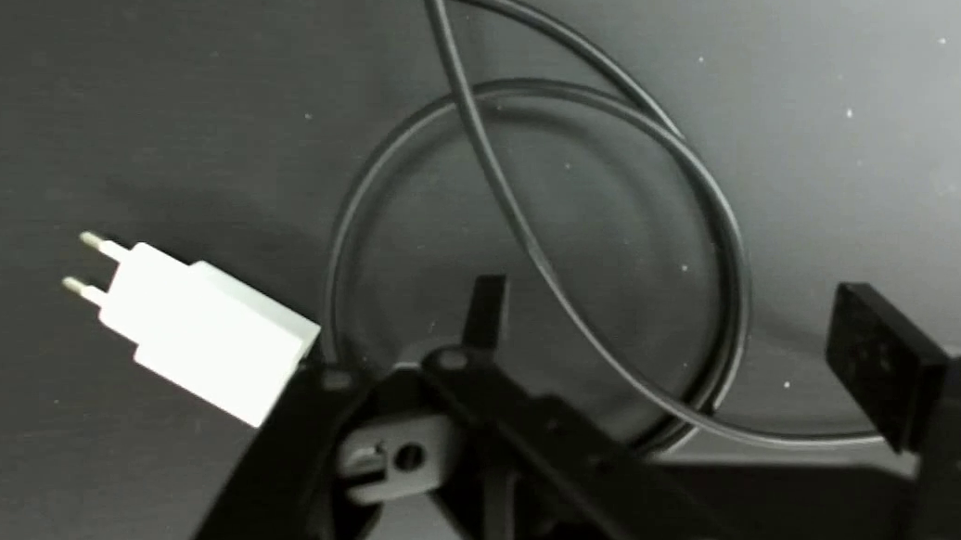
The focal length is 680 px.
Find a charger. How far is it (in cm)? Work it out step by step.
Position in the image: (214, 331)
Edges: (151, 371), (211, 265)
Apparent span = sqrt((211 - 151)^2 + (371 - 265)^2) = 122 px
Real span: about 4.4 cm
Depth = focal length * real span / apparent span = 680 * 4.4 / 122 = 24.5 cm
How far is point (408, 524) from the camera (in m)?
0.270
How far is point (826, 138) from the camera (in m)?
0.223
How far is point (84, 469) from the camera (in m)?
0.275
